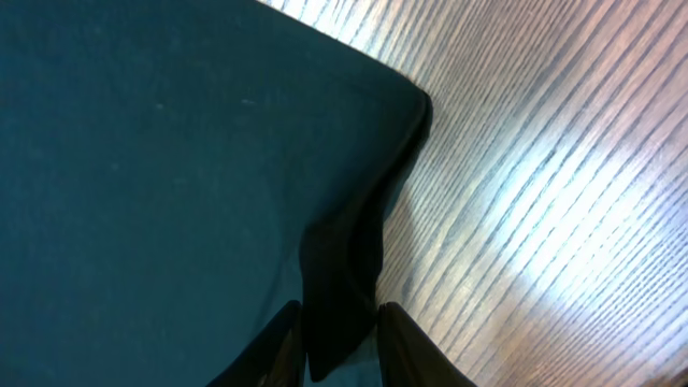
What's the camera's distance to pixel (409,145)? about 8.2 in
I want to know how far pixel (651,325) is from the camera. about 8.9 in
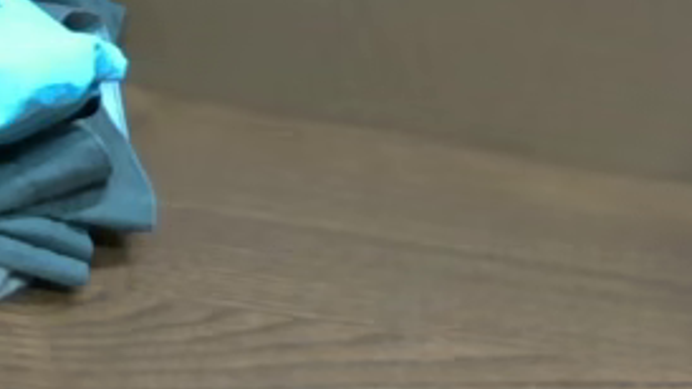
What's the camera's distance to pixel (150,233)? about 17.1 in
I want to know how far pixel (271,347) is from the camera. about 14.8 in
